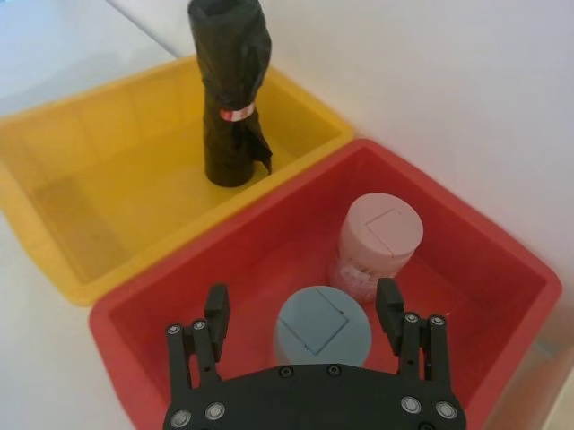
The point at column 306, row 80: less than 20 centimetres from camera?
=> no
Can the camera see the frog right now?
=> no
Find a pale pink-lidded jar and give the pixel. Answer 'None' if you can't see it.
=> column 378, row 233
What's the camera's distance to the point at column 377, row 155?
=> approximately 28.1 centimetres
